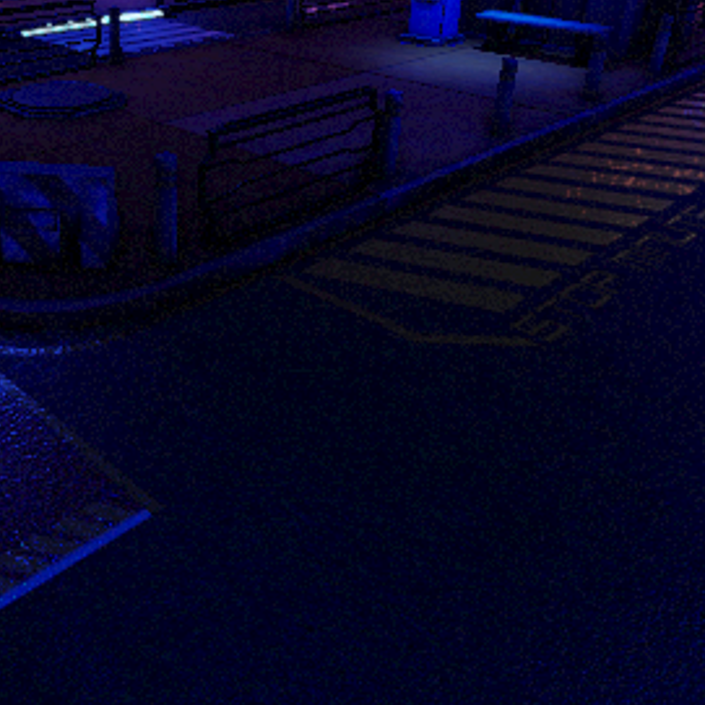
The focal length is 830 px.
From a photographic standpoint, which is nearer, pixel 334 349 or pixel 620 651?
pixel 620 651

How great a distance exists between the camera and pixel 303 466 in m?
5.88

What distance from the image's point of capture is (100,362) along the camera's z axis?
6599mm

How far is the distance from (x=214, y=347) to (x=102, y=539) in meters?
2.31

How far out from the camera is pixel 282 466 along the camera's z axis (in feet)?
19.2

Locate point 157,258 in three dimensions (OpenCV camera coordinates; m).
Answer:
(-1.89, -0.90, 7.75)

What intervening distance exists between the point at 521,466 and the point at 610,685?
5.39 feet

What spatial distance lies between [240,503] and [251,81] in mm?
10362

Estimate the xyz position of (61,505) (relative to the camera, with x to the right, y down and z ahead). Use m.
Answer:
(-1.87, 0.97, 5.22)

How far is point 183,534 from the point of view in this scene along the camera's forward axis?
17.0 feet

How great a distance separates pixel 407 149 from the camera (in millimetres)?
11384

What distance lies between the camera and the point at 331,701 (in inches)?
175

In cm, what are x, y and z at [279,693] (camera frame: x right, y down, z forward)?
(-41, 165, 442)

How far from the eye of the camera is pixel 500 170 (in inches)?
453

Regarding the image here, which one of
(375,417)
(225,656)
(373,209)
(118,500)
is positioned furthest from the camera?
(373,209)

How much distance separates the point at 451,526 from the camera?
5605 millimetres

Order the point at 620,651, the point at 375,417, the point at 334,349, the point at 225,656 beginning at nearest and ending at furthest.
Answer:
the point at 225,656 → the point at 620,651 → the point at 375,417 → the point at 334,349

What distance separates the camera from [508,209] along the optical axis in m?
10.3

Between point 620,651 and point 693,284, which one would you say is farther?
point 693,284

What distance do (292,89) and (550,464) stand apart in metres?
9.40

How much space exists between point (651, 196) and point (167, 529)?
813 cm

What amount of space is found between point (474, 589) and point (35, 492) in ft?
8.88

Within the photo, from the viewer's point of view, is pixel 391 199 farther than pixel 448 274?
Yes
